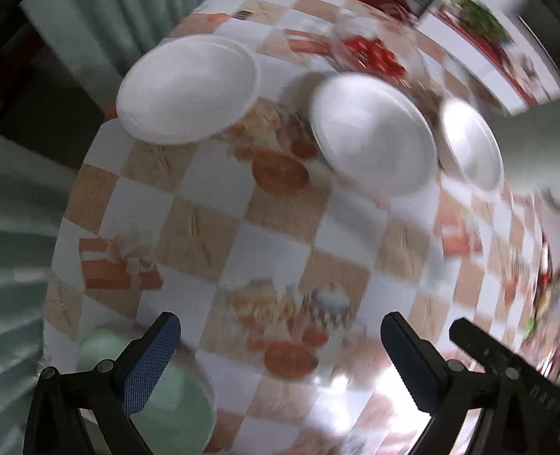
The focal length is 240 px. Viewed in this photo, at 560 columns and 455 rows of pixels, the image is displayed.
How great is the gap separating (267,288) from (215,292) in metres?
0.044

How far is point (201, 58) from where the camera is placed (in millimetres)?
206

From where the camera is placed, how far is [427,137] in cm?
21.6

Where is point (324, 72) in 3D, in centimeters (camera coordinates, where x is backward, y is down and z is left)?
(-22.5, -17.5, -4.9)

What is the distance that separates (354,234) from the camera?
0.693 feet

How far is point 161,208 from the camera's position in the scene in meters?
0.188

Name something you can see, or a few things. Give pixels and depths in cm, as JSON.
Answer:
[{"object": "green bowl", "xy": [173, 413], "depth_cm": 16.3}, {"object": "checkered tablecloth", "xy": [270, 230], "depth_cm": 20.0}]

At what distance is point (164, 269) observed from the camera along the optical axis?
18.4 centimetres

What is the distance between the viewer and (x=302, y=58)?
0.223 m

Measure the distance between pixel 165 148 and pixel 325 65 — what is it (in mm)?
196

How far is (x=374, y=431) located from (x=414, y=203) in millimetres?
276

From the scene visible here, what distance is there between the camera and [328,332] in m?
0.198

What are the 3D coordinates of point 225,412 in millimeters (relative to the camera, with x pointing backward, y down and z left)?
(-175, 177, 54)

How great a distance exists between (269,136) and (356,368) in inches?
9.36

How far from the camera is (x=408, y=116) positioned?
22.9 centimetres
